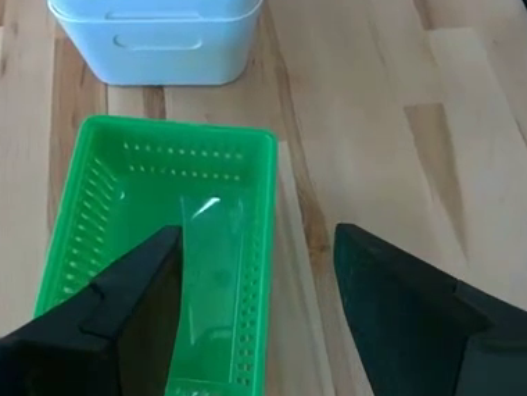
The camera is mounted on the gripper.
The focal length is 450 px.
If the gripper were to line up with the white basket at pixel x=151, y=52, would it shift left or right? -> I'd say left.
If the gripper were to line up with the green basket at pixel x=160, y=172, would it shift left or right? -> I'd say left.
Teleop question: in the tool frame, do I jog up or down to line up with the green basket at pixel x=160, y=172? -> Move down.
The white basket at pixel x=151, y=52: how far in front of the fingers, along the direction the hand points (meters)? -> Roughly 0.217 meters ahead of the tips.
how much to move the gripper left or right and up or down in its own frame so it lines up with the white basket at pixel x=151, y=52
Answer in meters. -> Move the gripper 0.060 meters to the left and 0.026 meters up.
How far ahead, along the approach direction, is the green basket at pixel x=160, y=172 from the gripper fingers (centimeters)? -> Something like 18.7 centimeters.
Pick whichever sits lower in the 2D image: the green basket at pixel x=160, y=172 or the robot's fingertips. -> The robot's fingertips are lower in the 2D image.
